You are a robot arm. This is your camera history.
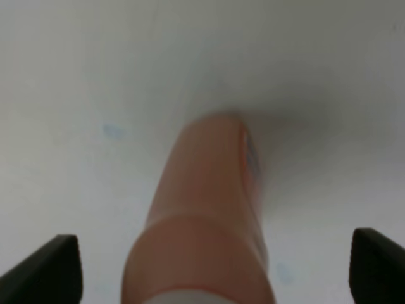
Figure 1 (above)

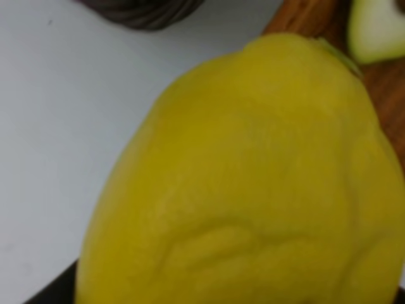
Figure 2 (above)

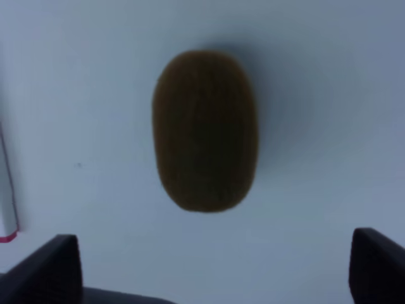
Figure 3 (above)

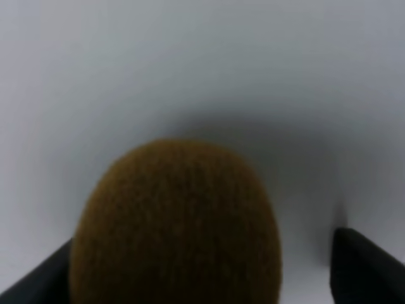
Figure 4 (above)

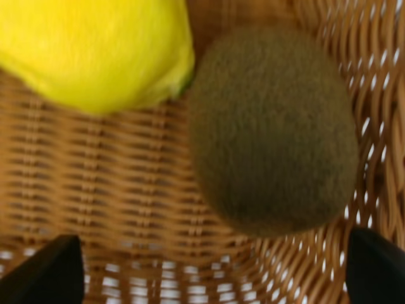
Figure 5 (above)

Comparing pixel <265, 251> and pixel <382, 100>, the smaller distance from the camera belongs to pixel <382, 100>.
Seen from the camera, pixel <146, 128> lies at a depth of 0.193 metres.
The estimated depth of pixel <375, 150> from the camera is 0.148 metres.
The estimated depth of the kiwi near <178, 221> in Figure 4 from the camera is 0.088 metres.
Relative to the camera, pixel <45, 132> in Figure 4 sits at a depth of 0.119 metres.
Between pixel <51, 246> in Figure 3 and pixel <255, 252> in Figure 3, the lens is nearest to pixel <51, 246> in Figure 3.
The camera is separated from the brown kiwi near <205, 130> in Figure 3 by 0.179 metres.
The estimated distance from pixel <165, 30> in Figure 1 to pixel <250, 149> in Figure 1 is 0.061 metres.
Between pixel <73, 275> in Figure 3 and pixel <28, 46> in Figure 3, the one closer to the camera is pixel <73, 275> in Figure 3.
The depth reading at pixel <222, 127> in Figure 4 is 0.117 metres.
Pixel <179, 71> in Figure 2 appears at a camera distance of 0.248 metres.
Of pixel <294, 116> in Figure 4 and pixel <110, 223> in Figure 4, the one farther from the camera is pixel <294, 116> in Figure 4.
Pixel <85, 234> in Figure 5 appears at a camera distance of 0.198 metres.
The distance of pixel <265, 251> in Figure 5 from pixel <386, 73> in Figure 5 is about 0.106 metres.
